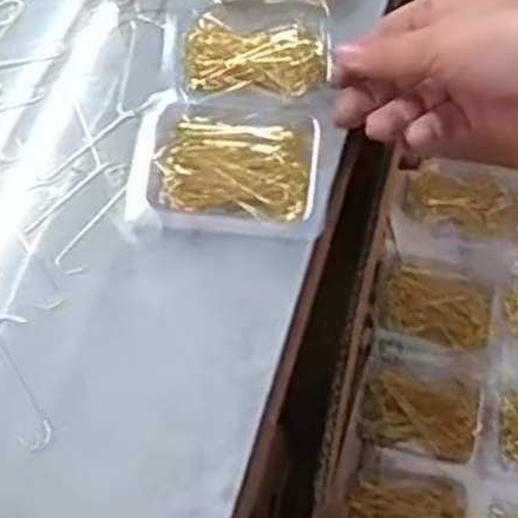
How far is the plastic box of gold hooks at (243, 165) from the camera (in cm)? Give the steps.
Opposite edges: (149, 162), (315, 176)
Physical span ≈ 7.9 cm
Span in the image = sqrt((315 - 149)^2 + (176 - 162)^2) = 167 px
Focal length ≈ 880 px
Distance = focal length * physical span / span in the image = 880 * 7.9 / 167 = 41.6 cm
